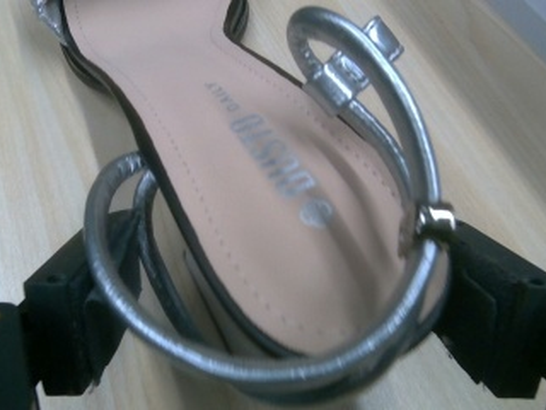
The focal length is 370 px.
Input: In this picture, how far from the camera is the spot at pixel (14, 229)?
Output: 122 millimetres.
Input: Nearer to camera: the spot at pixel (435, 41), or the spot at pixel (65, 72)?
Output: The spot at pixel (65, 72).
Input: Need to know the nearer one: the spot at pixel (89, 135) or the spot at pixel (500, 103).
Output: The spot at pixel (89, 135).
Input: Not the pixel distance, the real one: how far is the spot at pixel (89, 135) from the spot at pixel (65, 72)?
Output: 36 millimetres.
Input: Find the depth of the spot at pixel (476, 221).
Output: 152 millimetres.
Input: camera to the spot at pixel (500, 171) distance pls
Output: 164 millimetres.
